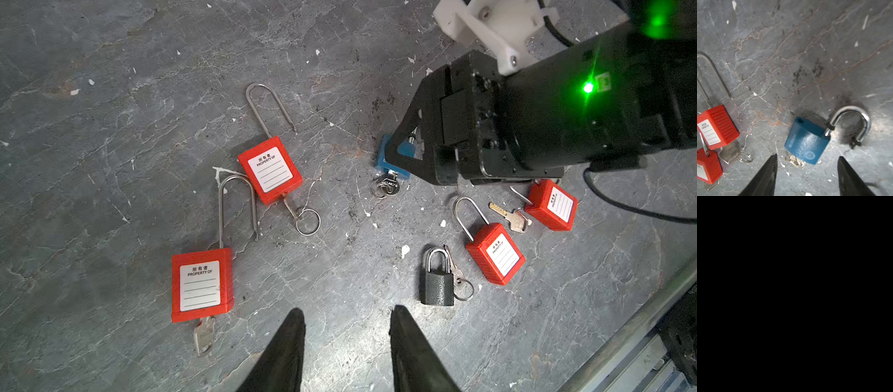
| the small key at (x=795, y=162) left or right of hand | Left. |
| Image-frame vertical shift to point the fingers at the small key at (x=795, y=162) | Down. |
| fingertips → the blue padlock at (x=807, y=140) | 16 mm. |
| forward distance from fingertips along the gripper's pointing direction to the small key at (x=795, y=162) | 27 mm. |
